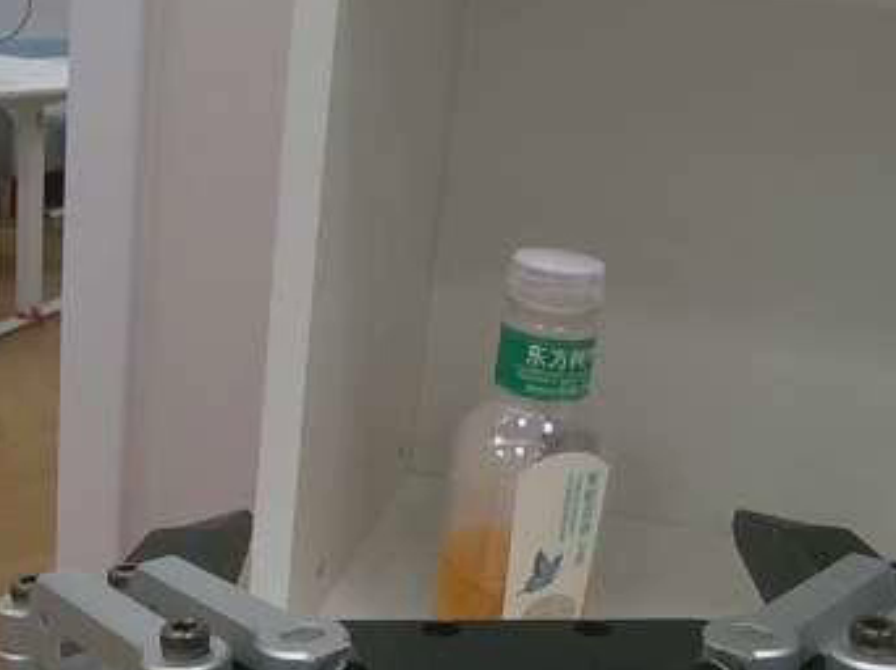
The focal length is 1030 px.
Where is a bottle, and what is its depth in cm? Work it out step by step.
Location: (527, 469)
Edge pixels: (460, 429), (601, 445)
Size in pixels = sqrt((601 - 460)**2 + (445 - 429)**2) = 142 px
Actual size ~ 6.0 cm
Distance = focal length * actual size / size in pixels = 1030 * 6.0 / 142 = 43.5 cm
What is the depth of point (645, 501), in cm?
66.4
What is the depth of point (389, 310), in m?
0.557
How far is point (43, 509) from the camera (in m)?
2.057
